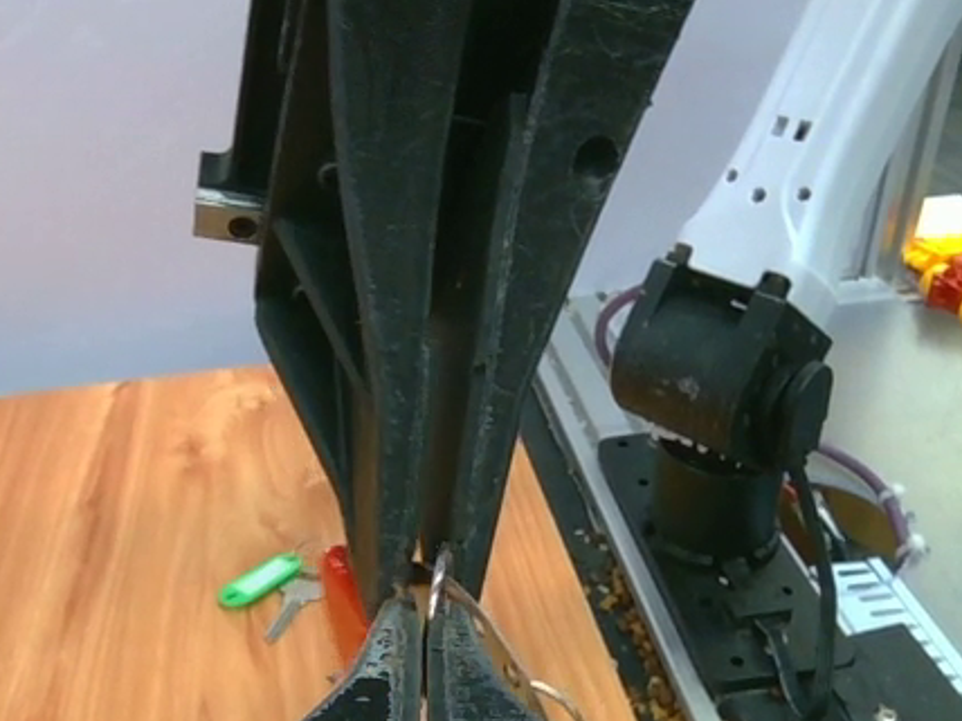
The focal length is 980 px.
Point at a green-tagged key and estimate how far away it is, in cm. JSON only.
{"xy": [277, 571], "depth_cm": 50.4}
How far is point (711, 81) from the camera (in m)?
0.680
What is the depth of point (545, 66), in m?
0.147
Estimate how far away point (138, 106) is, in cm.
63.8
